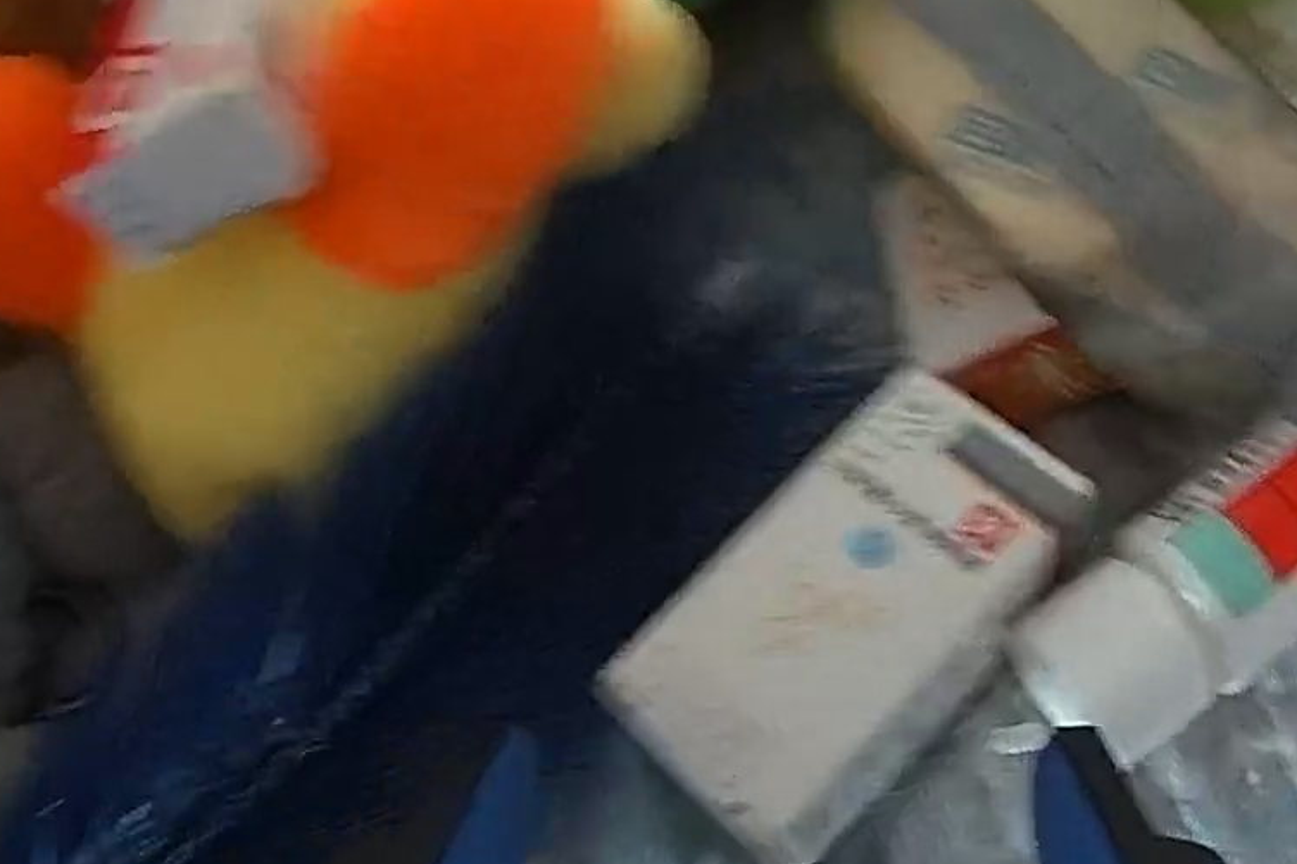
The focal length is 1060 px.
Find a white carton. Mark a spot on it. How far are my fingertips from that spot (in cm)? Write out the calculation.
Where the fingertips would meet: pixel (781, 764), depth ≈ 12.9 cm
White carton: pixel (856, 614), depth ≈ 12.9 cm
Forward = object depth − fingertip depth = 12.9 − 12.9 = 0.0 cm
Right of the fingertips ≈ 0.9 cm
Down from the fingertips ≈ -1.9 cm
Straight-line distance = √(forward² + right² + down²) = √(0.0² + 0.9² + (-1.9)²) = 2.1 cm
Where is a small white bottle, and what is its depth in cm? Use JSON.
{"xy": [1209, 583], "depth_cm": 12.8}
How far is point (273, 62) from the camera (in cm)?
10.3
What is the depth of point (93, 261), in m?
0.127
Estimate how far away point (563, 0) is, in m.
0.113
